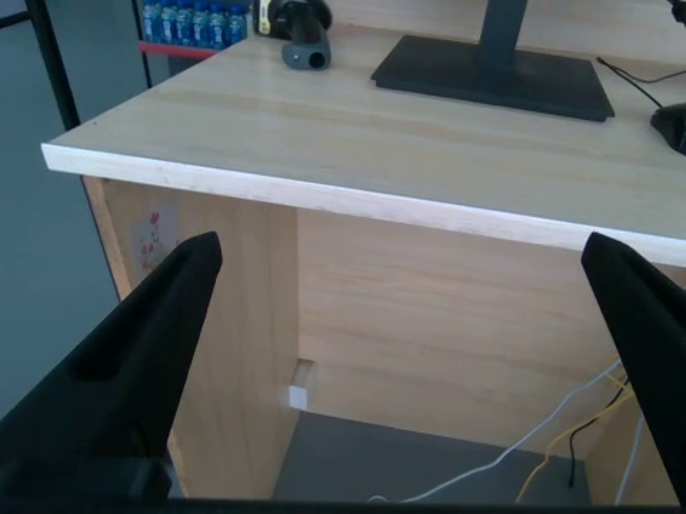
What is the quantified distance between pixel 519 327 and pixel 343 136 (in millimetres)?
661

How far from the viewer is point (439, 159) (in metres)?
0.322

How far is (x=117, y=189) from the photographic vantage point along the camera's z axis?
341 mm

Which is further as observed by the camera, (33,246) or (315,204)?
(33,246)

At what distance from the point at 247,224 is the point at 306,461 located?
2.246 ft

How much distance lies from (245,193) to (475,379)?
80.8 centimetres

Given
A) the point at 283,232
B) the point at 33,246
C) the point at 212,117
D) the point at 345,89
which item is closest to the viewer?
the point at 212,117

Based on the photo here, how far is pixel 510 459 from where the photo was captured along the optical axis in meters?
1.039

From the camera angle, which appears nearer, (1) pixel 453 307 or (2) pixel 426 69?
(2) pixel 426 69

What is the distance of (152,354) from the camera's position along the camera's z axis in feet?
0.289

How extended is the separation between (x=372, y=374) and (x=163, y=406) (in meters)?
0.961

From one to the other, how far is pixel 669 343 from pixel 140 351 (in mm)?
100

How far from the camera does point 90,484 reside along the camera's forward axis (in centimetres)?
6.3

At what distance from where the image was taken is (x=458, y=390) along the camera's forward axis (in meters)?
0.994

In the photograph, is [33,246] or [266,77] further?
[33,246]

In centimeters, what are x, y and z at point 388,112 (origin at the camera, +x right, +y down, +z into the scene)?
(3.8, -12.0, 38.7)

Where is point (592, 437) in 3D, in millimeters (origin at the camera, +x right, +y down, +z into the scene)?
(548, 397, 982)

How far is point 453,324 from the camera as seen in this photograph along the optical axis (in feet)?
2.934

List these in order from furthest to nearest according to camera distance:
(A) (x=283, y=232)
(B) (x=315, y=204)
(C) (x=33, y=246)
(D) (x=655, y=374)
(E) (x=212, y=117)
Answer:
(C) (x=33, y=246) > (A) (x=283, y=232) > (E) (x=212, y=117) > (B) (x=315, y=204) > (D) (x=655, y=374)

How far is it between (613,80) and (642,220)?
31.0cm

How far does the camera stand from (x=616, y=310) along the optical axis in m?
0.109

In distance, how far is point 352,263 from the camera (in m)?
0.859

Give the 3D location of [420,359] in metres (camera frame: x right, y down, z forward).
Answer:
(0.163, 0.214, 0.963)
